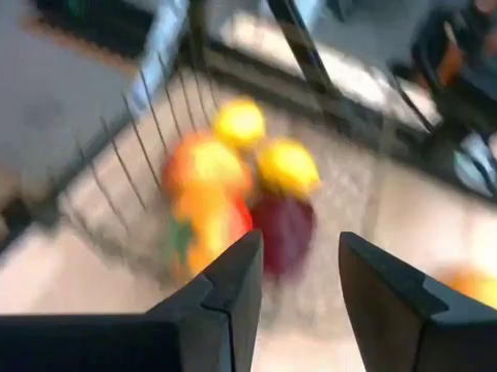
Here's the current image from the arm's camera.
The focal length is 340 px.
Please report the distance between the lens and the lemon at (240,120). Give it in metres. 0.37
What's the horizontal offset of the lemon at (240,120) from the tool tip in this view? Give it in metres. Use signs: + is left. +0.05
